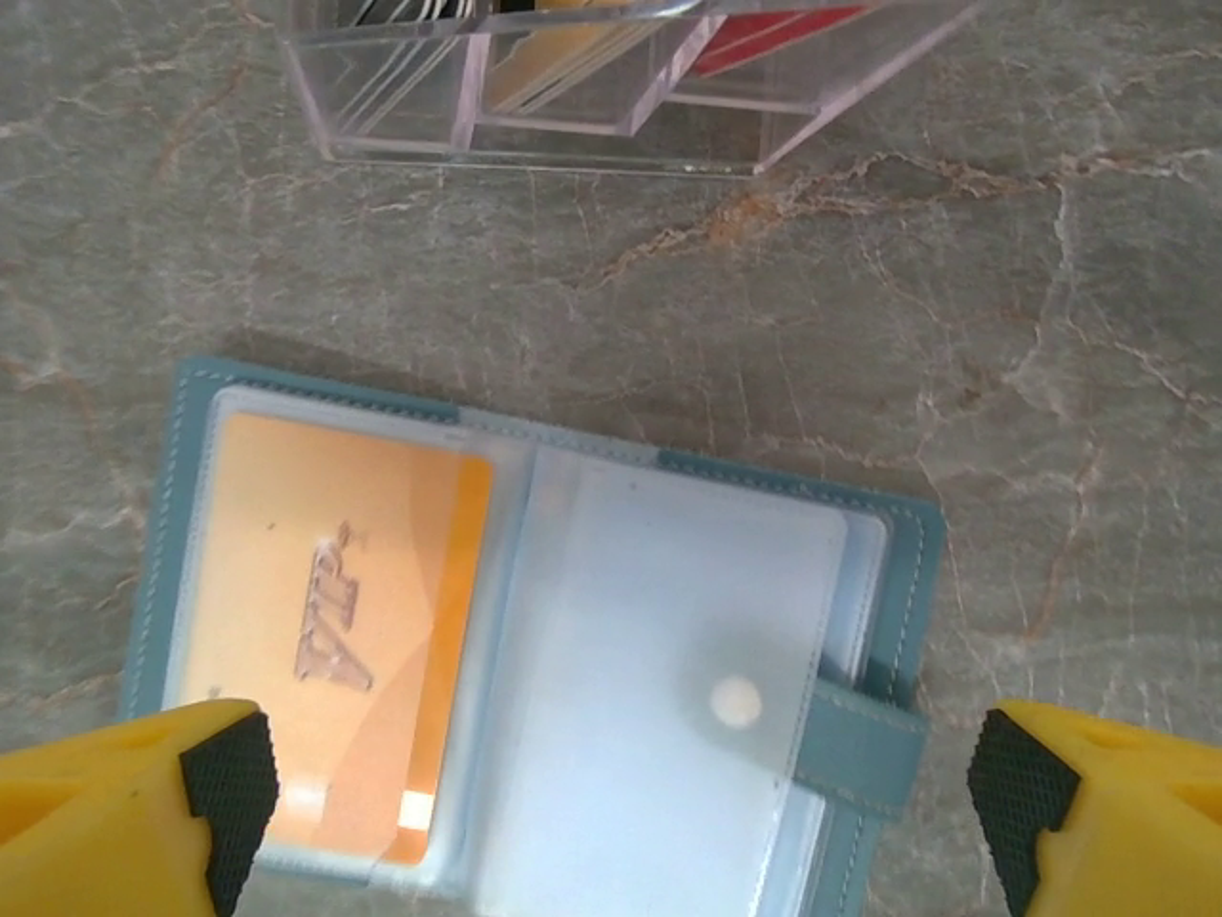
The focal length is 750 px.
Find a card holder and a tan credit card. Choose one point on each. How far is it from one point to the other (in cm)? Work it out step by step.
Card holder: pixel (676, 698), depth ~ 14.4 cm
Tan credit card: pixel (337, 554), depth ~ 14.9 cm
Difference in the image plane ~ 7.3 cm
Depth difference = 14.9 - 14.4 = 0.5 cm
Straight-line distance = sqrt(difference in the image plane**2 + depth difference**2) = sqrt(7.3**2 + 0.5**2) = 7.3 cm
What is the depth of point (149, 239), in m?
0.162
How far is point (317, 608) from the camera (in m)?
0.149
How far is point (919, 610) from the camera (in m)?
0.147
